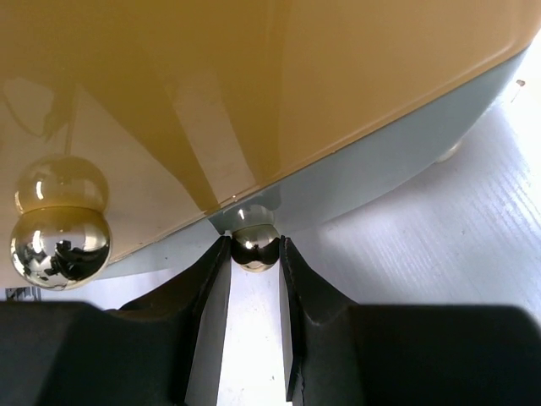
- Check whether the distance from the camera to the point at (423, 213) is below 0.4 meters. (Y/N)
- Y
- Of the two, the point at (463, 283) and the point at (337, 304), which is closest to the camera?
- When the point at (463, 283) and the point at (337, 304) are compared by distance to the camera, the closer is the point at (337, 304).
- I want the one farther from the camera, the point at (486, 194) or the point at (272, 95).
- Between the point at (486, 194) and the point at (272, 95), the greater distance from the camera belongs to the point at (486, 194).
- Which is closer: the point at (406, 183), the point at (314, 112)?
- Comparing how far the point at (406, 183) and the point at (314, 112) are from the camera, the nearer is the point at (314, 112).
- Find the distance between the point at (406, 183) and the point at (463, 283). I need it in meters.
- From the point at (406, 183) to the point at (463, 283) it is 0.052 meters.
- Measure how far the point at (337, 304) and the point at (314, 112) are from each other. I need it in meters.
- Measured point to point, the point at (337, 304) and the point at (314, 112) are 0.046 meters apart.
